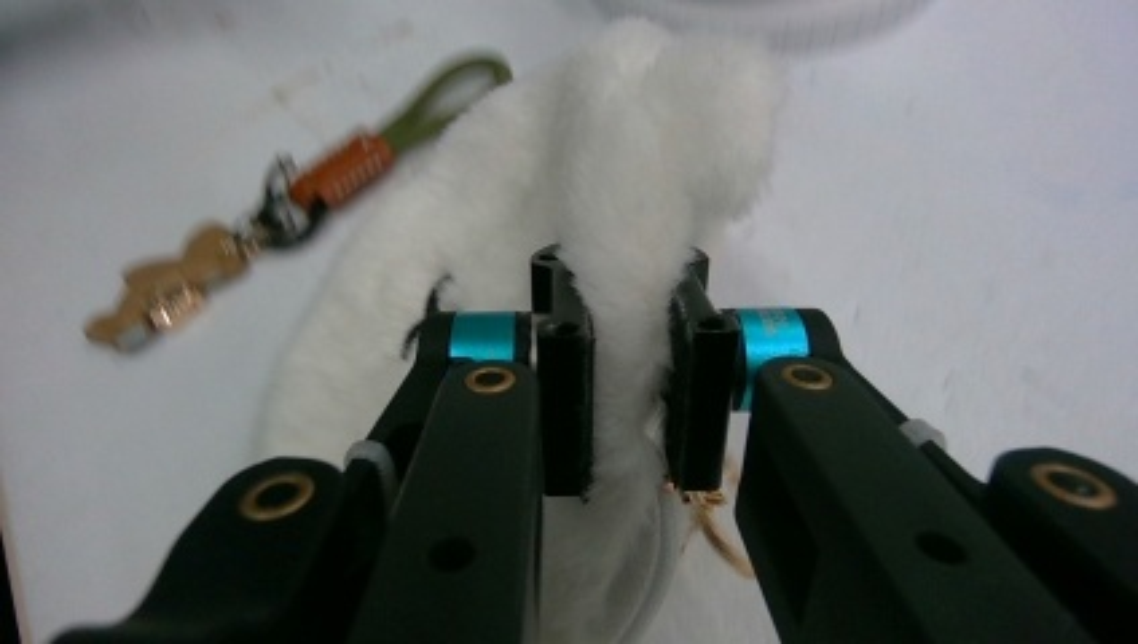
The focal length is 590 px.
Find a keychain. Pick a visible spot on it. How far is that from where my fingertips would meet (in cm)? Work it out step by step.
Where the fingertips would meet: pixel (614, 355), depth ≈ 11.2 cm
Keychain: pixel (173, 285), depth ≈ 20.0 cm
Ahead = object depth - fingertip depth = 20.0 - 11.2 = 8.8 cm
Right of the fingertips ≈ -14.5 cm
Down from the fingertips ≈ -1.9 cm
Total distance = √(ahead² + right² + down²) = √(8.8² + (-14.5)² + (-1.9)²) = 17.1 cm
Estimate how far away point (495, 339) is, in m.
0.088
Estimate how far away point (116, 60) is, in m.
0.307
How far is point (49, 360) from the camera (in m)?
0.195
